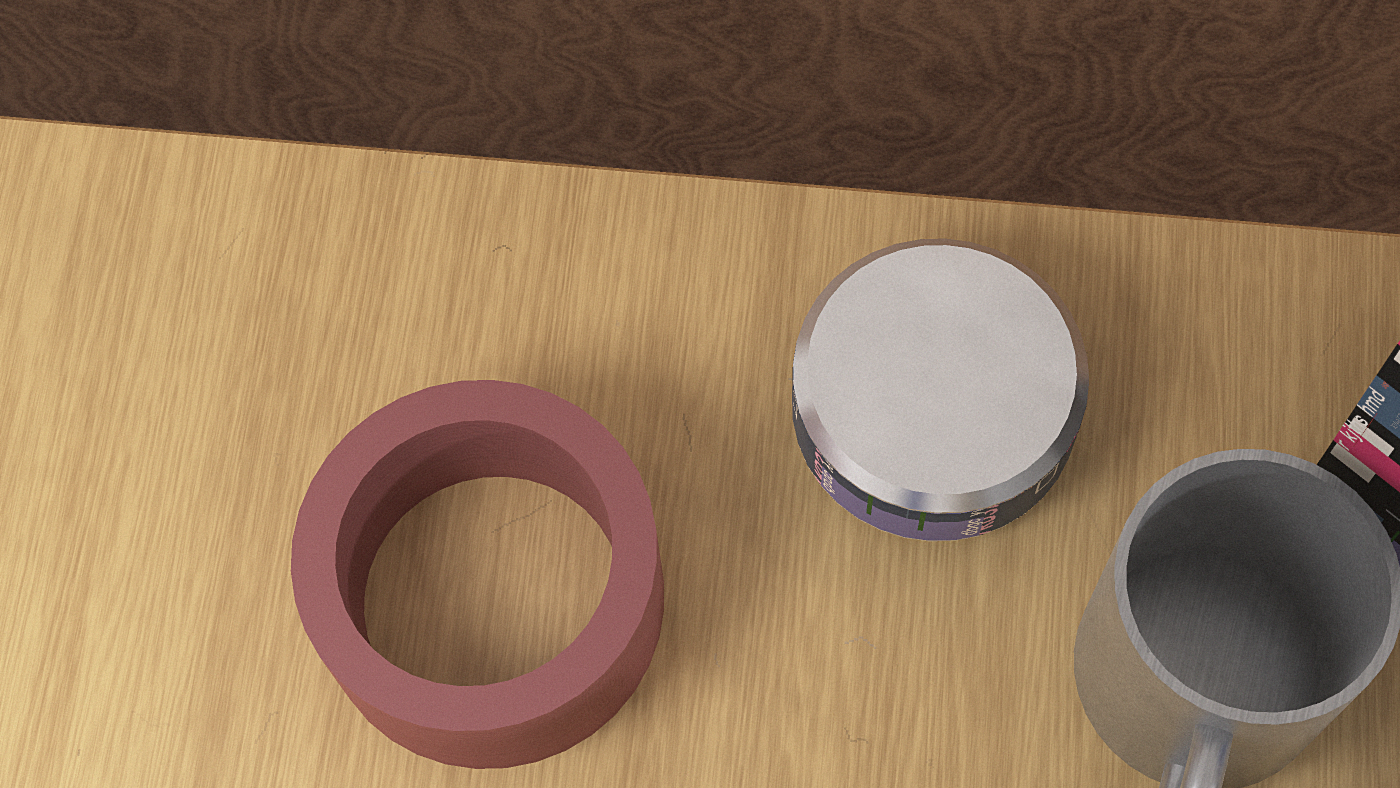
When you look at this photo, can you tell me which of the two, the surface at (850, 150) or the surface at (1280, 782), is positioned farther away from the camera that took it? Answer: The surface at (850, 150).
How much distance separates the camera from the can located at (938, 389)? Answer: Approximately 0.652 m.
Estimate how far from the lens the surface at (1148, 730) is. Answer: The camera is 0.609 m from the surface at (1148, 730).
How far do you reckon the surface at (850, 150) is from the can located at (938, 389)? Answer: It's about 0.491 m.
